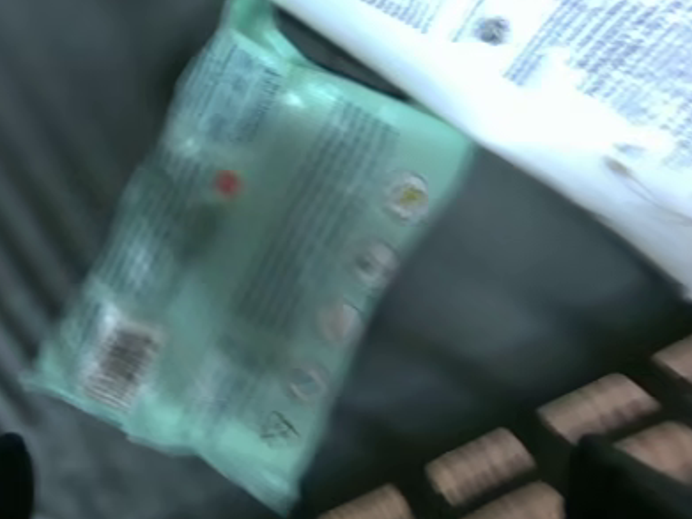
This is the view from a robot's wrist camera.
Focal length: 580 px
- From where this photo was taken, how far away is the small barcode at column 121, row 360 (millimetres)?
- Around 167 mm.
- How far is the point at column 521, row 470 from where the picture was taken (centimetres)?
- The depth is 17.1 cm.
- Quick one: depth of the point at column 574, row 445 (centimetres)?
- Roughly 17.0 cm.
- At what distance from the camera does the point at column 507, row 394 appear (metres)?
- It's about 0.191 m away.
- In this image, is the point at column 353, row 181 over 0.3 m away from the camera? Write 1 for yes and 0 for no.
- 0
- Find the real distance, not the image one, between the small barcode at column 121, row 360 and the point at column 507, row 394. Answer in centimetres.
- 12.2 cm
